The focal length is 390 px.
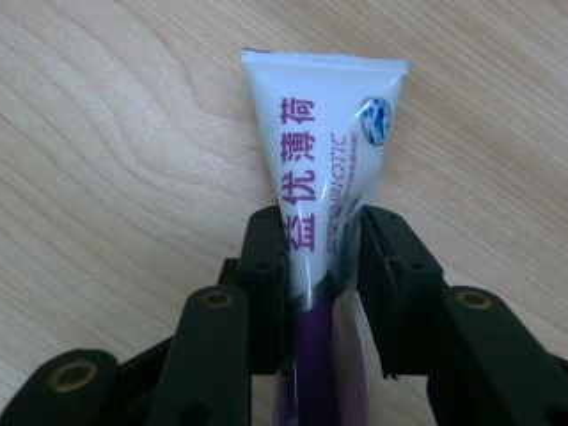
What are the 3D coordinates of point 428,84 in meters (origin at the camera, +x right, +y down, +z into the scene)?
(0.048, -0.043, 0.127)

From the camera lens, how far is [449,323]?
0.063 m

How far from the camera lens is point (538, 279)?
0.393ft

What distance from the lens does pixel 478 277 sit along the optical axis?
119 millimetres

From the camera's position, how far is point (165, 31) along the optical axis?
0.125m

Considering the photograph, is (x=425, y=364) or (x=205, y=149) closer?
(x=425, y=364)

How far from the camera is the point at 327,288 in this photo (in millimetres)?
83

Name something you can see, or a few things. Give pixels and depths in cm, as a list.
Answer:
- tube (320, 167): 8.3 cm

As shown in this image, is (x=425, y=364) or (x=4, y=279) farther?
(x=4, y=279)

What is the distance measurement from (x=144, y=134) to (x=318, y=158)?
0.063 meters

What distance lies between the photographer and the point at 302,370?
0.258 feet

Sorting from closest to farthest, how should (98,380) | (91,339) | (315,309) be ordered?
1. (98,380)
2. (315,309)
3. (91,339)

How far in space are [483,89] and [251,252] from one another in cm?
10.2

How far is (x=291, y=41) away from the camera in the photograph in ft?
0.415

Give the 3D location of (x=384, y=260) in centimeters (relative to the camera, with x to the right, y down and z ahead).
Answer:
(2.0, 0.9, 7.7)

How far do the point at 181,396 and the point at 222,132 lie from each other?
8.7cm

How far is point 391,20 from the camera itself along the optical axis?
0.426 feet

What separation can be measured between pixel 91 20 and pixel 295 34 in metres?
0.066
